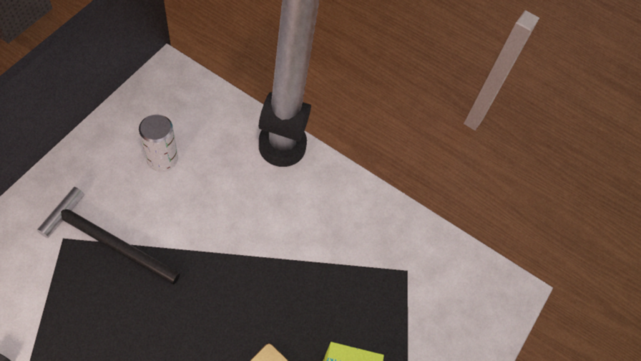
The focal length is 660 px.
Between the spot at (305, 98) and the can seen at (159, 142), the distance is 5 feet.
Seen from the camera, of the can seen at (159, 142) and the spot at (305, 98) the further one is the spot at (305, 98).
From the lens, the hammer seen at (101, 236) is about 4 feet away.
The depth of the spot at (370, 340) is 4 feet.
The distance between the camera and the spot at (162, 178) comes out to 5 feet.
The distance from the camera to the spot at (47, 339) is 4 feet.
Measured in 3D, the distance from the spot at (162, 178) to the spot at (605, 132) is 7 feet.
